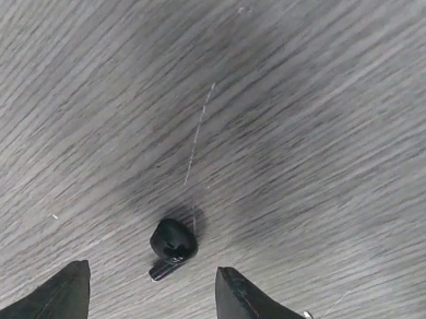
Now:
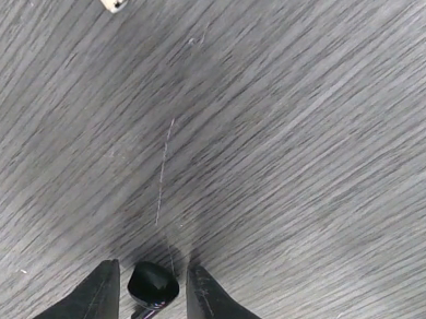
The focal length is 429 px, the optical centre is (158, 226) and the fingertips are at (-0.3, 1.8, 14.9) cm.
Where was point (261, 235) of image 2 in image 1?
[282, 205]
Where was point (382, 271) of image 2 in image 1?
[393, 254]
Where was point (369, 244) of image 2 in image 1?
[384, 225]
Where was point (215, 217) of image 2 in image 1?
[240, 183]
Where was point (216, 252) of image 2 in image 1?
[237, 217]
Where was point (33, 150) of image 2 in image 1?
[80, 100]
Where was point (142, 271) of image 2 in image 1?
[166, 228]
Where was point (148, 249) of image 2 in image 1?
[174, 207]
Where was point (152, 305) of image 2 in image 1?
[171, 259]
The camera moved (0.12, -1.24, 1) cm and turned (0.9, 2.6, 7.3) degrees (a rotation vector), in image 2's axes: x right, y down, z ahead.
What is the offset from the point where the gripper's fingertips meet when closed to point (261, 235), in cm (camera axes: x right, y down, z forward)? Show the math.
Same point in image 1: (282, 205)
Lens distortion: small
Without the rotation = (282, 205) rotated by (-0.9, -2.6, -7.3) degrees = (258, 198)
Parallax in y = 198 − 235 = -37 px
Pixels from centre = 198 − 226 = -28 px
Depth = (focal length × move down − pixels from centre × move ahead) ÷ parallax = (429 × (-1.24) − (-28) × 1) ÷ (-37) = (-531.96 − (-28)) ÷ (-37) = -503.96 ÷ (-37) = 13.6 cm
Right of the camera = (x − centre x) × depth ÷ focal length = (261 − 158) × 13.6 ÷ 429 = 3.3 cm
Down from the camera = (y − centre y) × depth ÷ focal length = (235 − 226) × 13.6 ÷ 429 = 0.3 cm
Offset = (right, down, depth) − fingertips = (3.3, 0.3, 13.6) − (-0.3, 1.8, 14.9) = (3.6, -1.5, -1.3) cm
Between the fingers? no
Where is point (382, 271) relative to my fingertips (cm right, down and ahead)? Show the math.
Same point in image 1: (393, 254)
Lens distortion: small
Without the rotation = (393, 254) rotated by (-0.9, -2.6, -7.3) degrees = (370, 232)
Parallax in y = 232 − 271 = -39 px
Pixels from centre = 232 − 226 = 6 px
Depth = (focal length × move down − pixels from centre × move ahead) ÷ parallax = (429 × (-1.24) − 6 × 1) ÷ (-39) = (-531.96 − 6) ÷ (-39) = -537.96 ÷ (-39) = 13.8 cm
Right of the camera = (x − centre x) × depth ÷ focal length = (382 − 158) × 13.8 ÷ 429 = 7.2 cm
Down from the camera = (y − centre y) × depth ÷ focal length = (271 − 226) × 13.8 ÷ 429 = 1.4 cm
Offset = (right, down, depth) − fingertips = (7.2, 1.4, 13.8) − (-0.3, 1.8, 14.9) = (7.5, -0.4, -1.1) cm
Between the fingers? no
